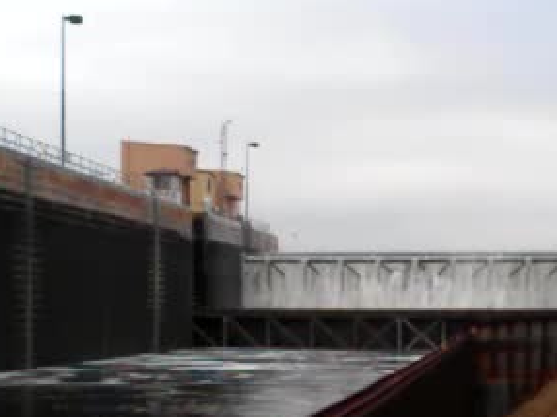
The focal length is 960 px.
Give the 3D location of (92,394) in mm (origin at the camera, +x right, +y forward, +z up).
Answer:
(-4913, 26175, -5010)

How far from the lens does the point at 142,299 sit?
47.2 metres

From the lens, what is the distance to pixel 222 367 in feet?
123

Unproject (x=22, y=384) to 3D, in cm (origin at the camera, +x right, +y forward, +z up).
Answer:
(-747, 2923, -526)

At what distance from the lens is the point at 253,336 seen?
52953 mm

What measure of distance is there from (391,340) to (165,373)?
1884 centimetres

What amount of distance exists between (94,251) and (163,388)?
15.2 metres

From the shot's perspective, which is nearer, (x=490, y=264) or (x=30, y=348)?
(x=30, y=348)

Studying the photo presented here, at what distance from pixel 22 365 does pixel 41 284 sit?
131 inches

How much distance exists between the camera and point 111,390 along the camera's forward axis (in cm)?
2731

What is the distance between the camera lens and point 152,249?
4805 centimetres

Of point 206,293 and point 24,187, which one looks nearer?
point 24,187

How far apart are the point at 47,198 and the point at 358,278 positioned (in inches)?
841

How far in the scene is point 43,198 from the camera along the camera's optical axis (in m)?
37.4

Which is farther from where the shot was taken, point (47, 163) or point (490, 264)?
point (490, 264)

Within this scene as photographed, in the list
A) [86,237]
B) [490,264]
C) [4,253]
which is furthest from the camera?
[490,264]

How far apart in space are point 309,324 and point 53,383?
22.3 meters

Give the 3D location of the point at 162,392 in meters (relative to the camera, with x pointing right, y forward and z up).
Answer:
(-3.14, 26.54, -5.07)

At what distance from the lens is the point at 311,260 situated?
182ft

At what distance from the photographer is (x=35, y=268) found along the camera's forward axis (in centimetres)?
3641

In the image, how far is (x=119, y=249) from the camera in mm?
44533

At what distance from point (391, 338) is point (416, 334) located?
1.46 meters

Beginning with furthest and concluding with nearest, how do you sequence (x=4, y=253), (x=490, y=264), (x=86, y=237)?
(x=490, y=264) → (x=86, y=237) → (x=4, y=253)
